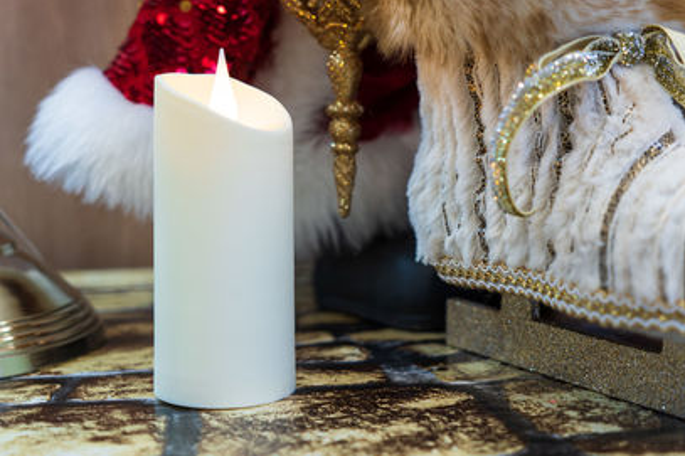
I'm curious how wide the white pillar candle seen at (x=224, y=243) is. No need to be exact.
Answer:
About 7 centimeters
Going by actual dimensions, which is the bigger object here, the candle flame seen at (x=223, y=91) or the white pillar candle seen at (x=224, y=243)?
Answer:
The white pillar candle
